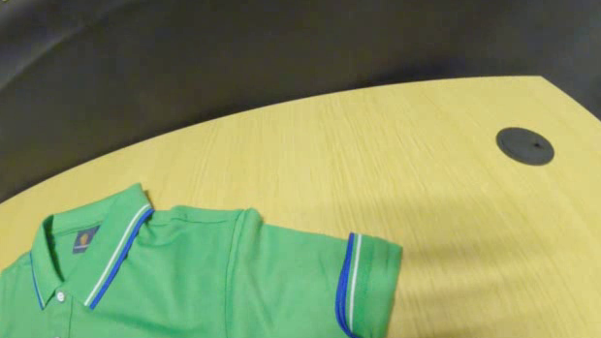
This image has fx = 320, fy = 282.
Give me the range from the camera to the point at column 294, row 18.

approx. 28.1 centimetres

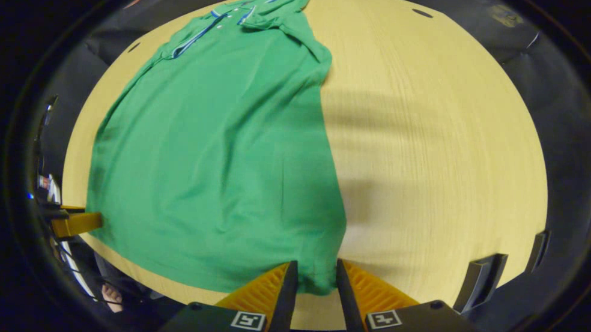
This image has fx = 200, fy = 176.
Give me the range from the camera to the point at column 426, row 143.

approx. 14.1 centimetres

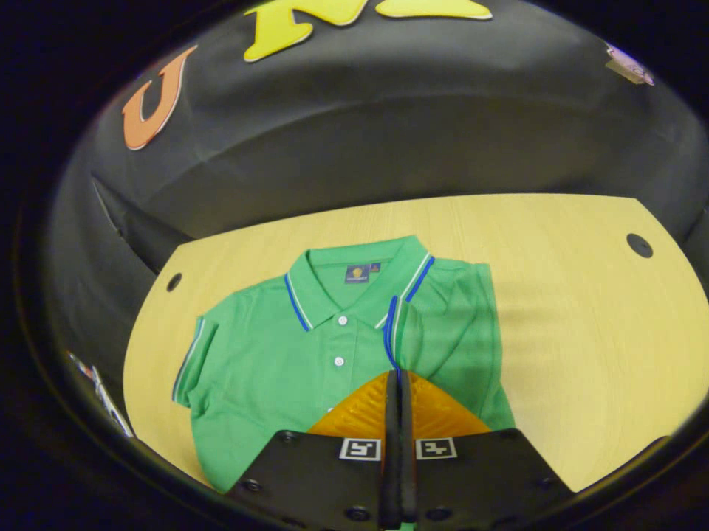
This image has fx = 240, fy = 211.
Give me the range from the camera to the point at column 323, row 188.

approx. 36.6 centimetres

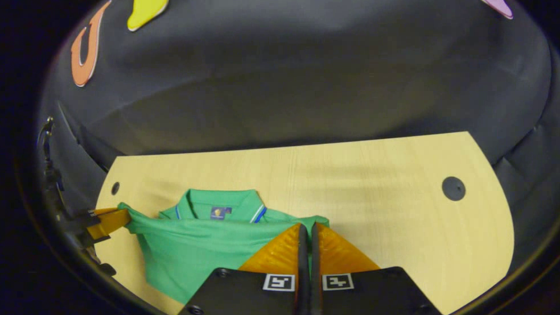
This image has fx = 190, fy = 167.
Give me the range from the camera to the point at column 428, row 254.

approx. 16.0 centimetres

